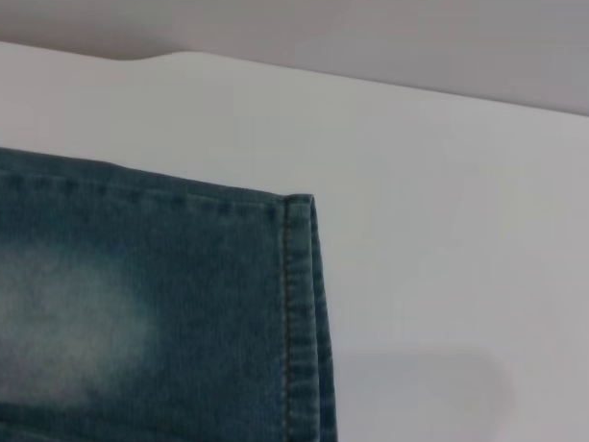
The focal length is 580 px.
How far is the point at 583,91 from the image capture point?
45.4 centimetres

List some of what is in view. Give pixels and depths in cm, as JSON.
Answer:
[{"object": "shorts", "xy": [301, 310], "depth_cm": 32.2}]

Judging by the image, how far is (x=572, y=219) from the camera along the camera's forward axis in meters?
0.410

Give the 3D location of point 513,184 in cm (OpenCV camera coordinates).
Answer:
(15.8, -2.6, 42.0)

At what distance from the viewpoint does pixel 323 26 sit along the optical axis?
1.352ft

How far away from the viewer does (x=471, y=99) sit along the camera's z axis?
0.468 m

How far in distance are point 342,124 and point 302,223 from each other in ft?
0.350

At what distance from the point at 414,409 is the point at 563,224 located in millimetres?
185

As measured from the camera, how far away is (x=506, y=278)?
1.209 feet

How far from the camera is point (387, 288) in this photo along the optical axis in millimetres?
348

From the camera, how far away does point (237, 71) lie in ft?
1.441

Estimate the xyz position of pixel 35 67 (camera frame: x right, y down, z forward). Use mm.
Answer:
(-177, -105, 404)

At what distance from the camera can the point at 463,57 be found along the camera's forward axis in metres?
0.430

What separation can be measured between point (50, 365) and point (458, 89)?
13.85 inches

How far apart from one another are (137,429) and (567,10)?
36.0 centimetres
